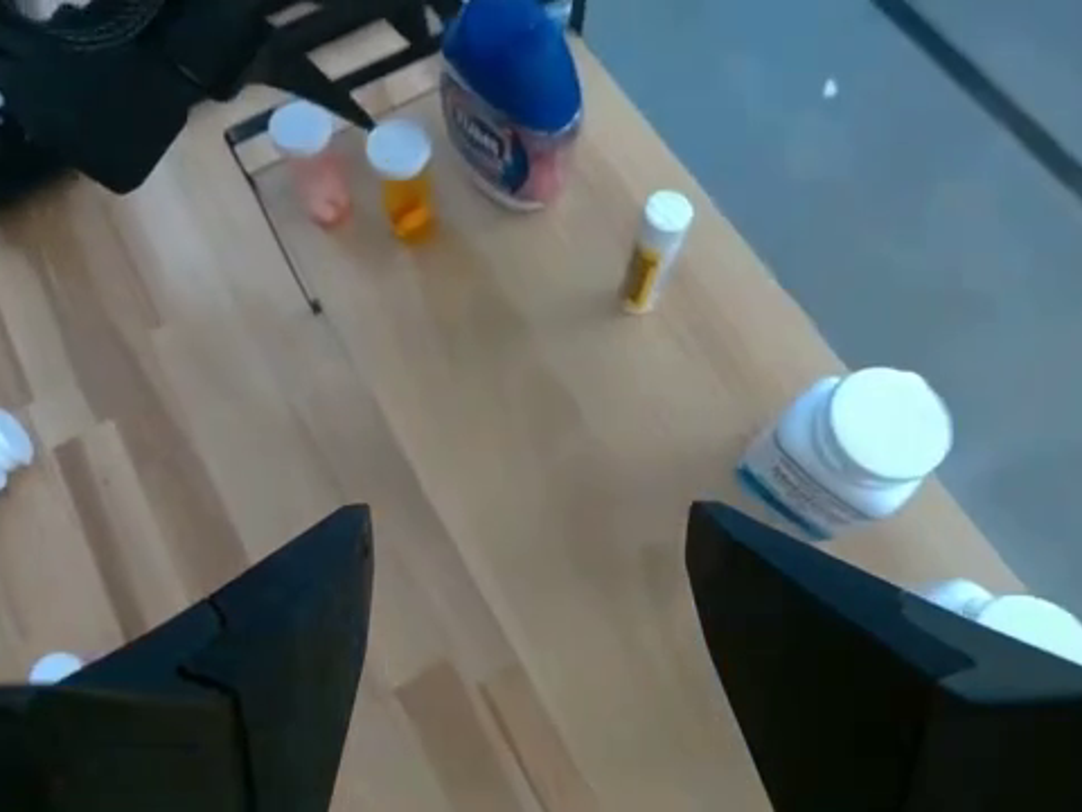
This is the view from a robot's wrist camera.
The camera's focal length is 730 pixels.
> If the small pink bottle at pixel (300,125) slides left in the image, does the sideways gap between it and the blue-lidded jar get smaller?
No
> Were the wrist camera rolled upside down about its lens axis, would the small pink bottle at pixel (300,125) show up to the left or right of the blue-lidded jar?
Right
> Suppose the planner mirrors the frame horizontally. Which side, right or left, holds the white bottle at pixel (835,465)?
Left
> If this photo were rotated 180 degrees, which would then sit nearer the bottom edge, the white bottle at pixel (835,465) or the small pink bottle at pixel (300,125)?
The small pink bottle
